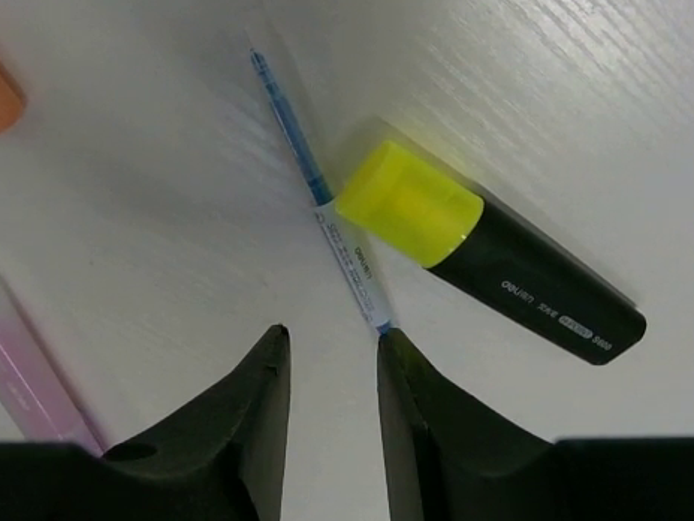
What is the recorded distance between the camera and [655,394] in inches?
8.43

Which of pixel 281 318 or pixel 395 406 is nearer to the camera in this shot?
pixel 395 406

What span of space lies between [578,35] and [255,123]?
8.6 cm

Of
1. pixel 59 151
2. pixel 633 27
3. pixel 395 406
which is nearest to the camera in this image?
pixel 395 406

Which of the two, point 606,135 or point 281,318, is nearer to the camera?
point 606,135

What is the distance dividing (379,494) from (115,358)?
0.422 feet

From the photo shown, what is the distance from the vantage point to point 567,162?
16.3cm

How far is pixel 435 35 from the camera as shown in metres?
0.146

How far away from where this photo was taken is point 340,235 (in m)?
0.182

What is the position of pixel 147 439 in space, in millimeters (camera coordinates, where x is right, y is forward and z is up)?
(-27, 80, -24)

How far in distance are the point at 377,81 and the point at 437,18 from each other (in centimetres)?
2.1

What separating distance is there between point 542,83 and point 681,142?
0.043m

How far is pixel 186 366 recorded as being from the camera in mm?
222

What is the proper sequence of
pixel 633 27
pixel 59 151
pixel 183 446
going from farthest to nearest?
pixel 59 151 → pixel 633 27 → pixel 183 446

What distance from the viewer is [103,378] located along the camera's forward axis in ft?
0.751

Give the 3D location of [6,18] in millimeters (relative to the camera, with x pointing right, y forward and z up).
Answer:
(-88, 150, 63)

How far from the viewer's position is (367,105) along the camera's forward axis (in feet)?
0.516

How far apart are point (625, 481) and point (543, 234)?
0.152 m

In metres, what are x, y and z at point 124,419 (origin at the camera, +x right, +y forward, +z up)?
(-0.092, 0.243, -0.066)

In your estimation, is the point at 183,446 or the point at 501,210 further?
the point at 501,210

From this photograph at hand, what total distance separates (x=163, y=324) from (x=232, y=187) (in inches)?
2.53

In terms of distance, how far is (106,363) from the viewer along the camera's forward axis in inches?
8.80

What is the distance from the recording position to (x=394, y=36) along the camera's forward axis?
0.480 ft
